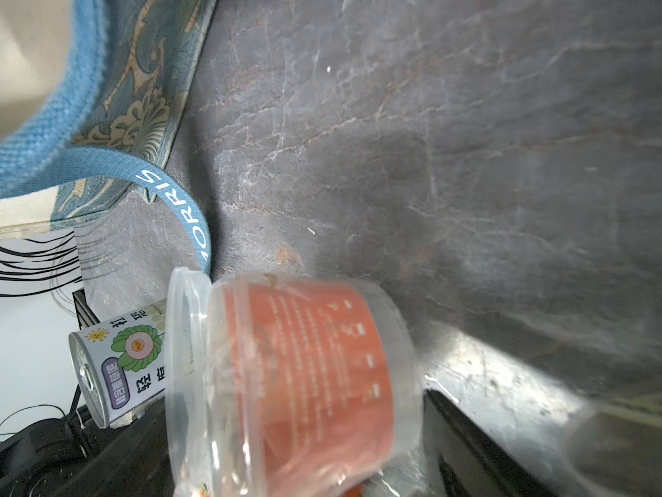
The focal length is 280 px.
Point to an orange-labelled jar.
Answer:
[300, 378]

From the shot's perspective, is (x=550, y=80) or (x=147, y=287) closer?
(x=550, y=80)

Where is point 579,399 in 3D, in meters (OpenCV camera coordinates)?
(0.082, 0.047, 0.102)

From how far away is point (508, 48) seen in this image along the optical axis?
0.092 meters

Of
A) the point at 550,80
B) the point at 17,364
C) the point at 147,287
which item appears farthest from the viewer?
the point at 17,364

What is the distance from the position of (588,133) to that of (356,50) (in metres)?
0.083

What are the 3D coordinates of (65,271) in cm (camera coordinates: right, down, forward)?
(-52.8, 4.3, 49.9)

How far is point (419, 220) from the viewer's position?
4.61 inches

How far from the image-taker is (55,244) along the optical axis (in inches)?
18.58

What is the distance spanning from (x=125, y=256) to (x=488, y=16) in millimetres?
385

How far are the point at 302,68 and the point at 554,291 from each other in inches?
5.15

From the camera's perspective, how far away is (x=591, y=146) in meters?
0.087

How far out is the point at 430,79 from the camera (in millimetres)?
104

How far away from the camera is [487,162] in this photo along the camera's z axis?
10.1 cm

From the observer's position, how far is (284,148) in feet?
0.481

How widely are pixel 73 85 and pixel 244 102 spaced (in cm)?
8.1

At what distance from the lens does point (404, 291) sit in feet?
0.418

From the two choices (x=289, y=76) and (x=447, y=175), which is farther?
(x=289, y=76)
